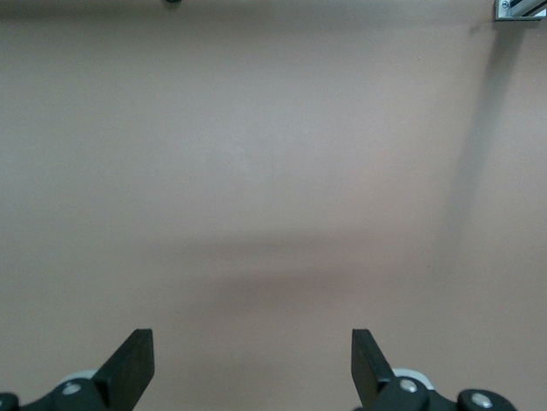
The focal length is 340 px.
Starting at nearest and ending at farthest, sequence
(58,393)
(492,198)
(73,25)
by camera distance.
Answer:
1. (58,393)
2. (73,25)
3. (492,198)

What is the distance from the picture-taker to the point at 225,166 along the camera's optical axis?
0.571 m

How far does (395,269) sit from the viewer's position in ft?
1.957

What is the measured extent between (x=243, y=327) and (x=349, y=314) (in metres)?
0.192

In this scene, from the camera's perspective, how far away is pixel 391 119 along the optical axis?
568 mm

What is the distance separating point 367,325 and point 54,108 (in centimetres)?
65.1

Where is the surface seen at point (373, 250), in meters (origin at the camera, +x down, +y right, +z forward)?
(0.080, 0.175, 0.592)

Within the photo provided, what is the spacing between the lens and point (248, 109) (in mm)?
561

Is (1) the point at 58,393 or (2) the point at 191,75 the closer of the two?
(1) the point at 58,393

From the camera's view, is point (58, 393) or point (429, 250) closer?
point (58, 393)

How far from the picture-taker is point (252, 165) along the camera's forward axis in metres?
0.572

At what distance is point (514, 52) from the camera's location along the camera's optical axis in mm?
559

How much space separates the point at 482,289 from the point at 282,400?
0.417m

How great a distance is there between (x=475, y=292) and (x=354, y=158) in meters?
0.331

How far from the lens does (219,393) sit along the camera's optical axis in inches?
24.09

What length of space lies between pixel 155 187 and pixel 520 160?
24.83 inches

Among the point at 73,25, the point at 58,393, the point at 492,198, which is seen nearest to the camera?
the point at 58,393

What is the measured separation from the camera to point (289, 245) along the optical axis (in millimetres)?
589

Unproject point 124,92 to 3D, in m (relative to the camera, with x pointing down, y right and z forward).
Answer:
(-0.186, -0.246, 0.554)

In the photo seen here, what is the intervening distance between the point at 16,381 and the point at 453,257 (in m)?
0.812

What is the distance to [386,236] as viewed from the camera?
0.590 m

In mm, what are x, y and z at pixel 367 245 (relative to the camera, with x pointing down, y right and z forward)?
(70, 164, 591)
